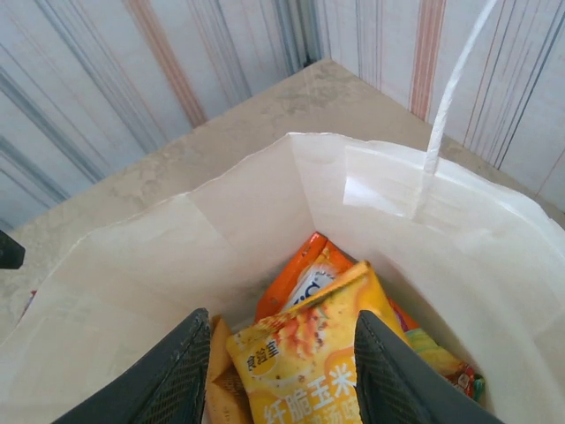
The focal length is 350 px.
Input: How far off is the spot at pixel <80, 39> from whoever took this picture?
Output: about 515 millimeters
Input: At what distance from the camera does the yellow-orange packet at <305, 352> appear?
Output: about 226 millimeters
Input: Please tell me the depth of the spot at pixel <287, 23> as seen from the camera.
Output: about 648 millimeters
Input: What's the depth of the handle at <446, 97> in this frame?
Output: about 433 millimeters
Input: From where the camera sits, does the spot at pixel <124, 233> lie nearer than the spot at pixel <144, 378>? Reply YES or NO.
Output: NO
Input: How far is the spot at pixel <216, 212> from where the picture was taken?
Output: about 181 millimeters
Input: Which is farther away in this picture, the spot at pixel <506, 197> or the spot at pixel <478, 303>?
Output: the spot at pixel <478, 303>
